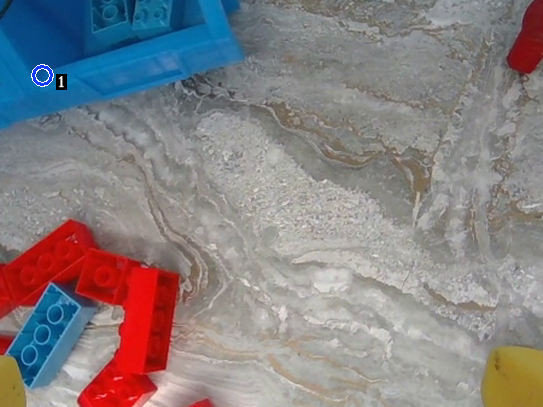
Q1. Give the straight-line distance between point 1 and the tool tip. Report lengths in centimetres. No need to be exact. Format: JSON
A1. {"result_cm": 30}

